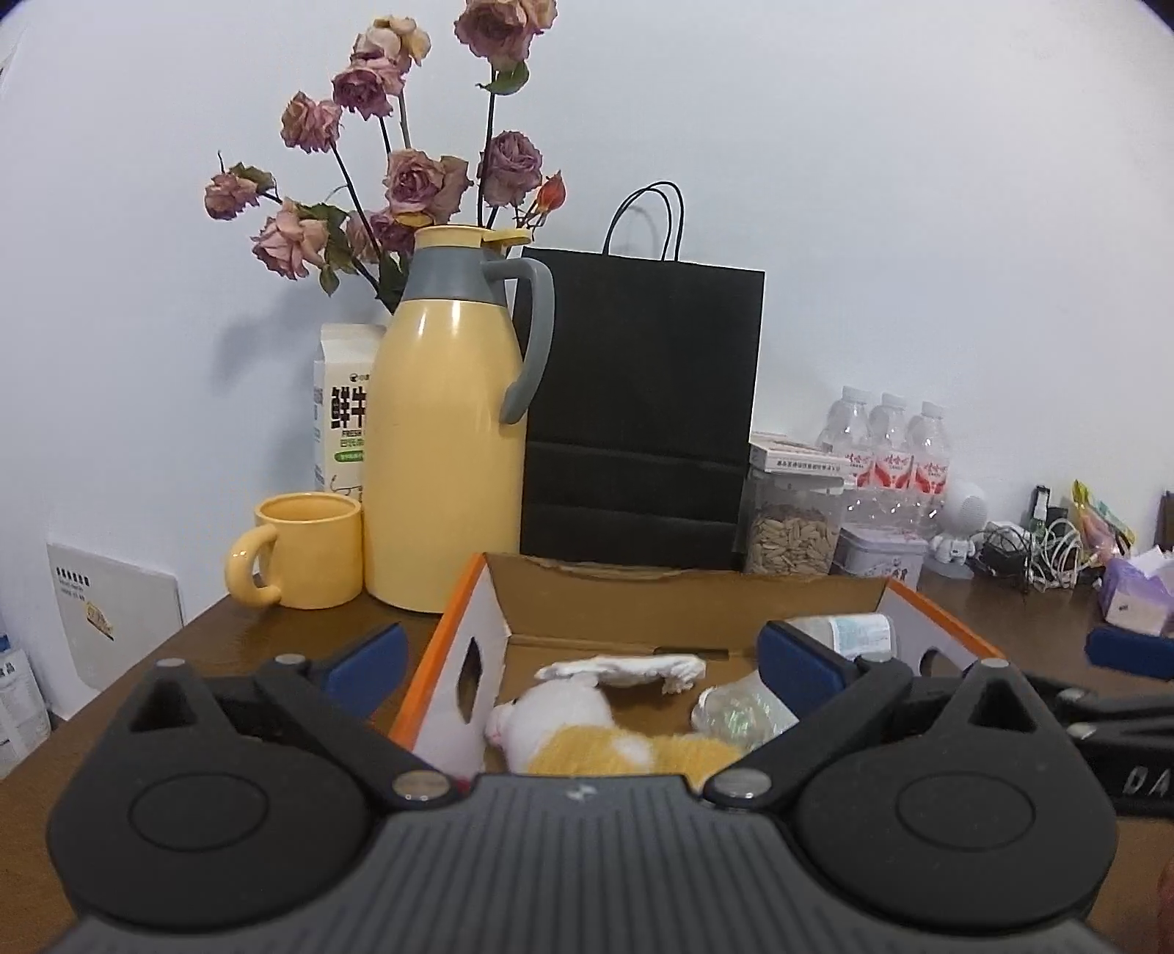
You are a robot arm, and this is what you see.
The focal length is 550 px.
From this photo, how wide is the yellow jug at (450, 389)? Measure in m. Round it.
0.13 m
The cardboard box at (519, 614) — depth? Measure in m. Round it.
0.39 m
